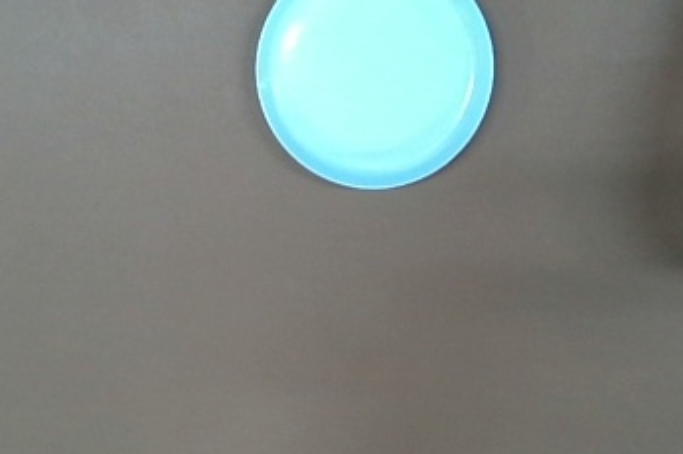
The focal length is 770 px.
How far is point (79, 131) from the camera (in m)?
0.633
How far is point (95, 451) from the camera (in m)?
0.688
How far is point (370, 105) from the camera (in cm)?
61.5
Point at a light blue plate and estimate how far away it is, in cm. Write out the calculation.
Pixel: (374, 48)
Edge pixels: (257, 68), (492, 68)
Size in pixels = 492 - 257 = 235 px
Actual size ~ 18.5 cm
Distance = focal length * actual size / size in pixels = 770 * 18.5 / 235 = 60.6 cm
